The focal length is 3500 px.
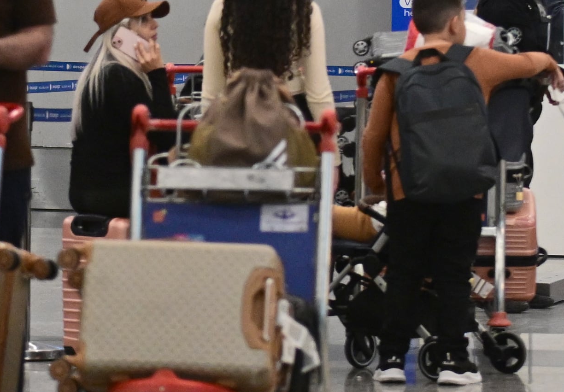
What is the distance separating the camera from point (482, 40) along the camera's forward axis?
1347 centimetres

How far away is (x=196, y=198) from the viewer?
29.6 ft

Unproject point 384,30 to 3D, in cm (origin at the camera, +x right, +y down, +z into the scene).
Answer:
(77, -124, 2628)

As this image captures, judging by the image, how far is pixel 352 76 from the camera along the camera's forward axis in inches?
1011

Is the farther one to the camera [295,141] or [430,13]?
[430,13]

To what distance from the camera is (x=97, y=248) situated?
822 centimetres

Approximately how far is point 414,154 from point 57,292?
223 inches

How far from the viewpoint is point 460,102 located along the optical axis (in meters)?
11.5

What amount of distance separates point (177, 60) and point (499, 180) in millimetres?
13560

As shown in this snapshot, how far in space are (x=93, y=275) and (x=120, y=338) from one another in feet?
0.57

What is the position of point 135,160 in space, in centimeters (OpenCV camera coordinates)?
(-38, -9, 899)

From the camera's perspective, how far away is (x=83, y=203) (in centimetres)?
1239

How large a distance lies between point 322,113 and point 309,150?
1.19 metres

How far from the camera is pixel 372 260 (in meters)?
12.8

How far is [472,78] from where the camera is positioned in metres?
11.6

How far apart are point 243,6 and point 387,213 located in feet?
5.84

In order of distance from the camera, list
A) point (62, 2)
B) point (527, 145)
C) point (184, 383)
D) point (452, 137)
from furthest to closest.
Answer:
point (62, 2) > point (527, 145) > point (452, 137) > point (184, 383)

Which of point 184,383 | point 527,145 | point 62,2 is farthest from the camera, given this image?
point 62,2

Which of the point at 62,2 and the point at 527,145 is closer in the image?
the point at 527,145

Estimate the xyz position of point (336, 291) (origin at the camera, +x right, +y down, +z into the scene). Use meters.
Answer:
(0.20, 0.36, 13.28)

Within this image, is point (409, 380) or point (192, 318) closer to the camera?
point (192, 318)

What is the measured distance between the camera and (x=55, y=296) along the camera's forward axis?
54.7 ft

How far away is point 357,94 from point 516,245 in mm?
2406
